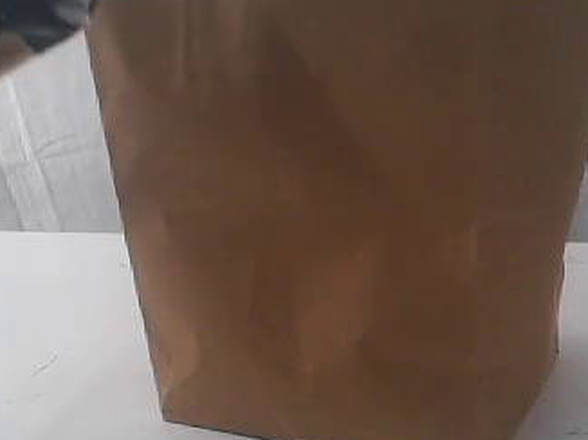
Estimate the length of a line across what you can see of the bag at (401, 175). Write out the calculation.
Physical size ~ 25.2 cm
Endpoints: (103, 122), (575, 207)
Apparent size = sqrt((575 - 103)**2 + (207 - 122)**2) = 480 px
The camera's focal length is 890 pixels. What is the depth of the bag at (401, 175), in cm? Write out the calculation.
Distance = focal length * physical size / apparent size = 890 * 25.2 / 480 = 46.7 cm
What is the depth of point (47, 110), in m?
1.051
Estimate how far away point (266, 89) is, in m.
0.433
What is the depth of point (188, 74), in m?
0.453
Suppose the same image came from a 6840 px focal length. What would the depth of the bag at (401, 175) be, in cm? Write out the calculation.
Distance = focal length * physical size / apparent size = 6840 * 25.2 / 480 = 359.1 cm
